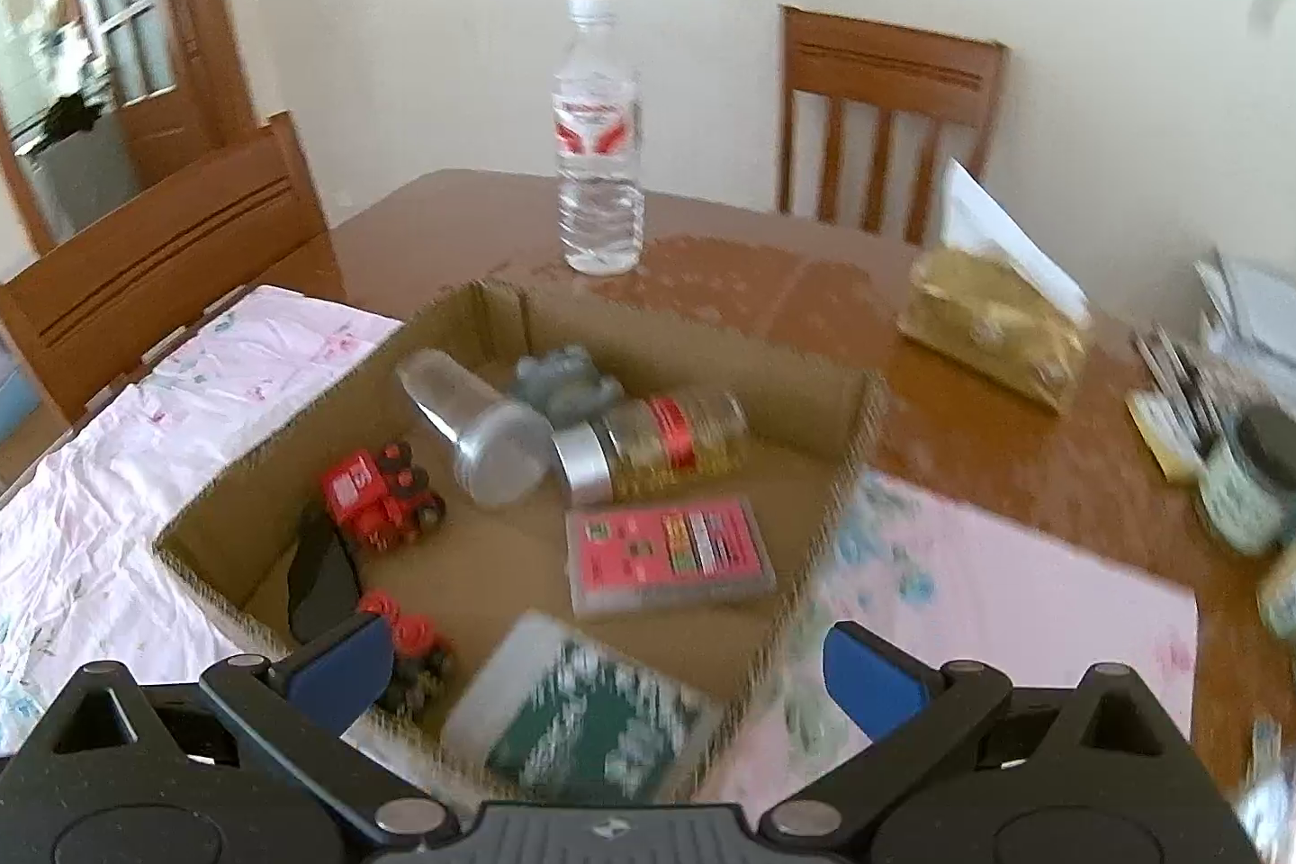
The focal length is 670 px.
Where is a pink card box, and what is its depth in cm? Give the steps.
Location: (668, 548)
Opposite edges: (567, 564), (764, 547)
Span in the image = sqrt((764 - 567)^2 + (564 - 547)^2) = 198 px
Actual span: about 8.8 cm
Distance = focal length * actual span / span in the image = 670 * 8.8 / 198 = 29.8 cm
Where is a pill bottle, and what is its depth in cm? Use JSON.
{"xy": [650, 445], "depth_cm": 30.7}
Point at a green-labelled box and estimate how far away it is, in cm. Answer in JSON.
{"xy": [588, 715], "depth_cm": 21.2}
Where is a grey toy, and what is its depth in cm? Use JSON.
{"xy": [565, 382], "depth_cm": 34.8}
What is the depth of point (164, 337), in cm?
57.6
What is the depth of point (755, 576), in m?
0.278
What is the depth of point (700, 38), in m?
1.050
